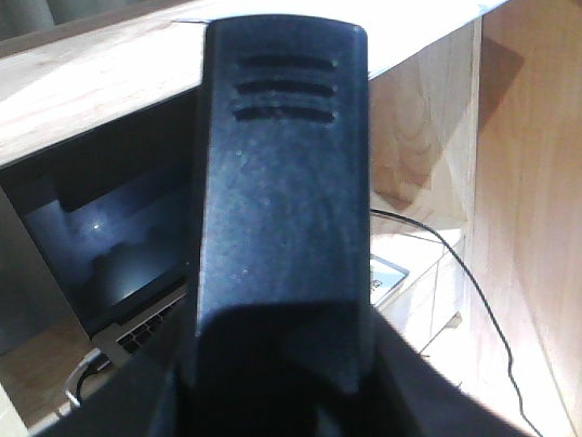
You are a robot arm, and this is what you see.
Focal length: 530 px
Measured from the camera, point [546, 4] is 68 cm away.
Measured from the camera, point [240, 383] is 8 cm away.
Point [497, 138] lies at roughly 82 cm from the camera.
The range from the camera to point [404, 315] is 69 cm.
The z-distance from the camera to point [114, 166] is 61 cm.
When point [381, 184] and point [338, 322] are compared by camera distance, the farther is point [381, 184].
